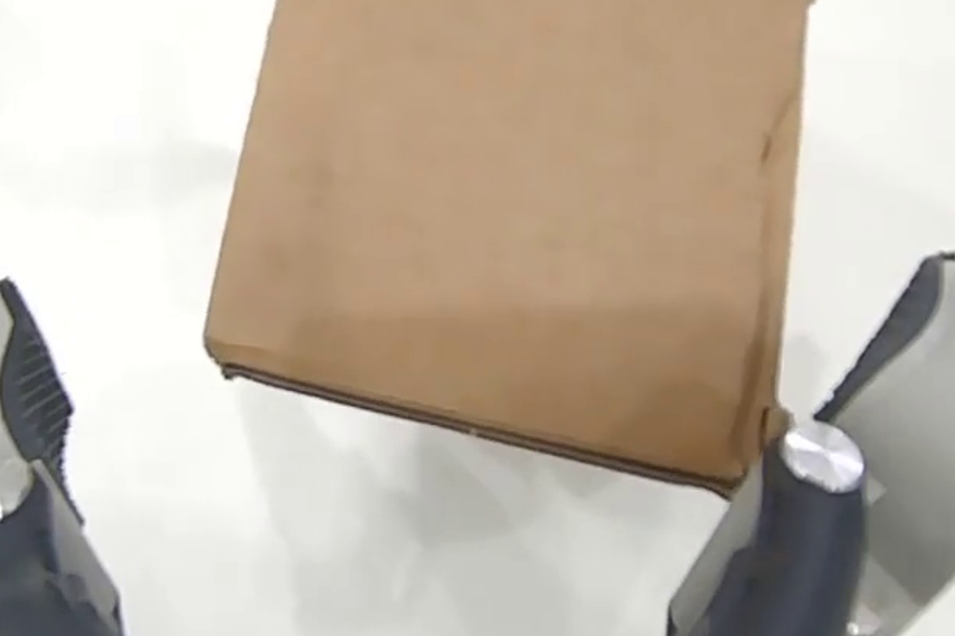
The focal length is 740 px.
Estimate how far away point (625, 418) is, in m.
0.10
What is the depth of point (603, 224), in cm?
9.8
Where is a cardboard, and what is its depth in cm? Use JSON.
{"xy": [513, 210], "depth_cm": 9.9}
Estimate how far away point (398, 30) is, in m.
0.10
